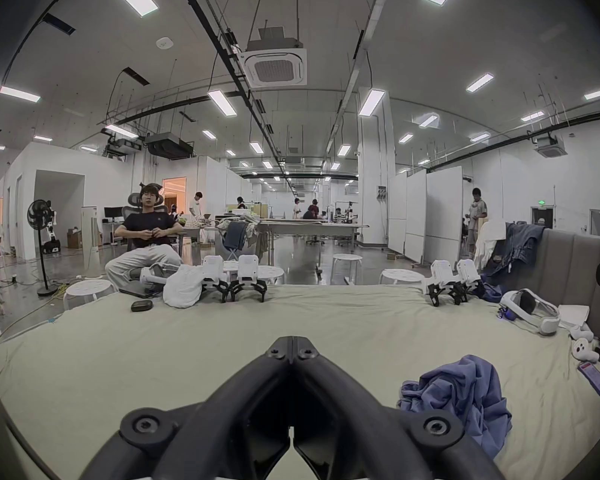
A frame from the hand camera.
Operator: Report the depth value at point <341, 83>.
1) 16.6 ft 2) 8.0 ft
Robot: 1
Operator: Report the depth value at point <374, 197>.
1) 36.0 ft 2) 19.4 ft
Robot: 2
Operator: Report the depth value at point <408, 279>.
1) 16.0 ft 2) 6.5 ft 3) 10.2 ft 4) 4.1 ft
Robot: 4
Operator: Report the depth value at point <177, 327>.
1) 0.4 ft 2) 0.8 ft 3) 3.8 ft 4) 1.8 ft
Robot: 4
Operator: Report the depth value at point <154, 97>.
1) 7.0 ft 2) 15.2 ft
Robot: 2
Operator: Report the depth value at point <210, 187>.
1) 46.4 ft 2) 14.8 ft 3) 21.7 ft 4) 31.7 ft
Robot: 3
